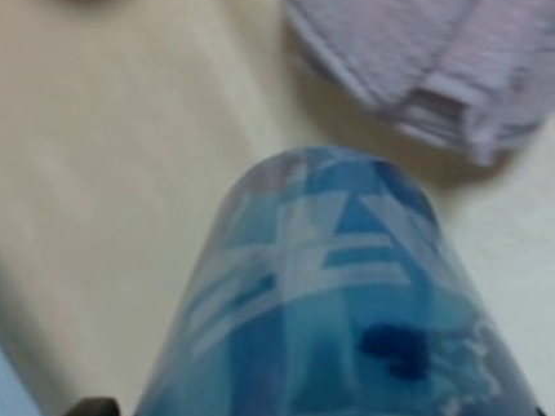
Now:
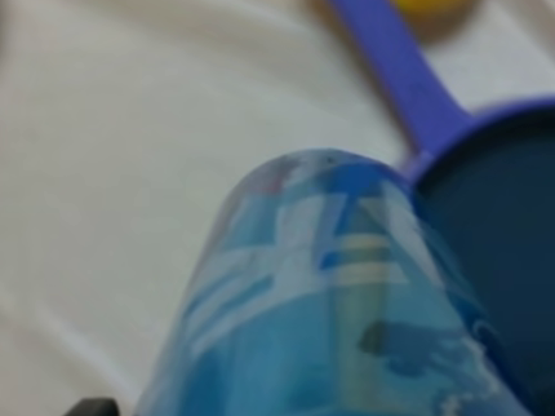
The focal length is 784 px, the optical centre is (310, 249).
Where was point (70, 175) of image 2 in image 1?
[508, 296]
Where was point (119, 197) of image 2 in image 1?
[537, 332]
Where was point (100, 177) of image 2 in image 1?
[531, 309]
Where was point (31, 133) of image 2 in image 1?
[498, 248]
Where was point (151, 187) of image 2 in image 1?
out of view
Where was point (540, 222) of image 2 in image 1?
out of view
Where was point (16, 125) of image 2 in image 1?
[489, 237]
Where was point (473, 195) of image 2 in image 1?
out of view
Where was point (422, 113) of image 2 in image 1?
out of view
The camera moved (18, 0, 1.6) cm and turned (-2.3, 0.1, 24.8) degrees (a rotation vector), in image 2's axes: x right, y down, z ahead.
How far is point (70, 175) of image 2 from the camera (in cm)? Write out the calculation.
In image 1: (508, 296)
Lens distortion: small
Without the rotation = (508, 296) rotated by (2.3, -0.1, -24.8) degrees = (501, 178)
Disparity in x = 501 - 70 = 431 px
Pixels from centre = 501 - 310 = 191 px
Depth = (focal length × move right - pixels from centre × move ahead) / disparity = (784 × 18 - 191 × 1.6) / 431 = (14112 - 305.6) / 431 = 13806.4 / 431 = 32.0 cm
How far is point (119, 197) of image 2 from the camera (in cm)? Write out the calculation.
In image 1: (537, 332)
Lens distortion: small
Without the rotation = (537, 332) rotated by (2.3, -0.1, -24.8) degrees = (543, 199)
Disparity in x = 543 - 119 = 424 px
Pixels from centre = 543 - 310 = 233 px
Depth = (focal length × move right - pixels from centre × move ahead) / disparity = (784 × 18 - 233 × 1.6) / 424 = (14112 - 372.8) / 424 = 13739.2 / 424 = 32.4 cm
